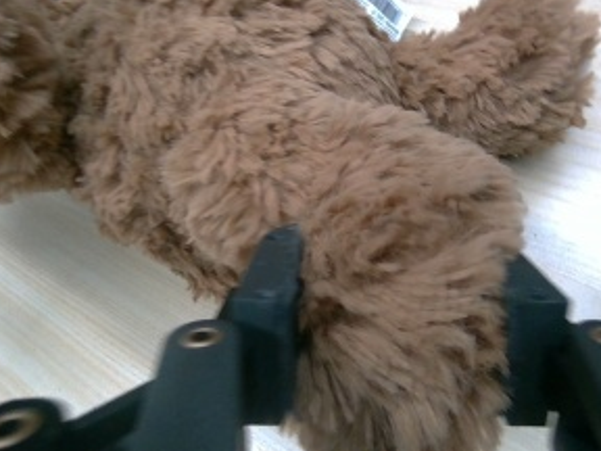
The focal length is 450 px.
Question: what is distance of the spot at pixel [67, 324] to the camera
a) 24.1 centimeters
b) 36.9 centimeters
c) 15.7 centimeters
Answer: a)

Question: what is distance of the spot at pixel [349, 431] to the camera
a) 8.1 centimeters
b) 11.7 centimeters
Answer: a)

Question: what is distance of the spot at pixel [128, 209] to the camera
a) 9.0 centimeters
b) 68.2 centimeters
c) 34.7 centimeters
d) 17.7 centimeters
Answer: d)

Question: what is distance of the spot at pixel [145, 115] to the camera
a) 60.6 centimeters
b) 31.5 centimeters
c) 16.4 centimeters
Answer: c)

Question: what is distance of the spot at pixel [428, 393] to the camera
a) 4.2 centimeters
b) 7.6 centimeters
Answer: b)

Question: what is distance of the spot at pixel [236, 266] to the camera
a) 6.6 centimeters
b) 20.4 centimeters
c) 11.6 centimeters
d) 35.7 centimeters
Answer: c)

